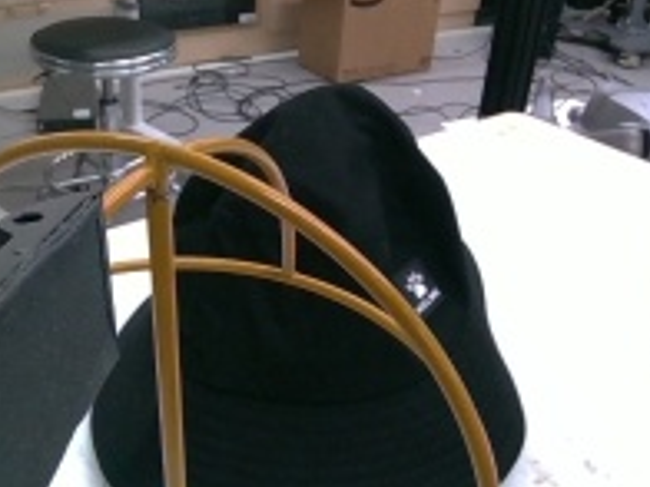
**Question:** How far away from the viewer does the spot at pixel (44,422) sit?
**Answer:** It's about 3.1 inches away.

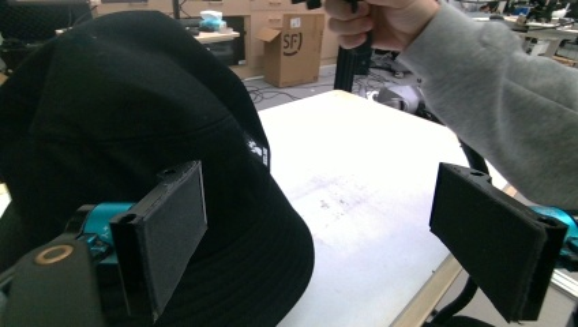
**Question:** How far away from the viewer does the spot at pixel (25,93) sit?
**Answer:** It's about 6.1 inches away.

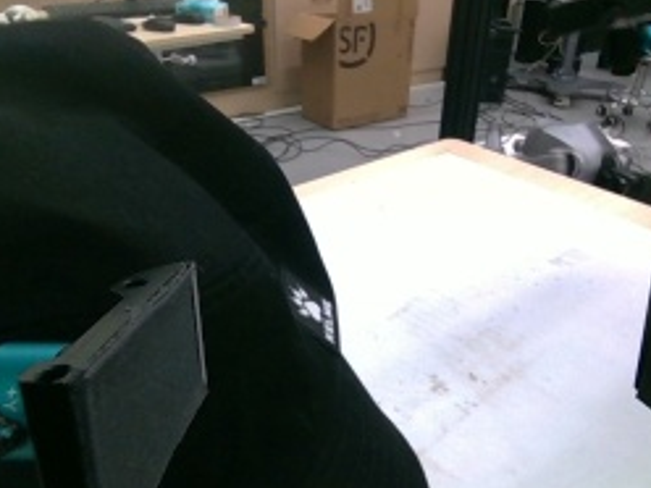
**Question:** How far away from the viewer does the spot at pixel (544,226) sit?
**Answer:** It's about 26.9 inches away.

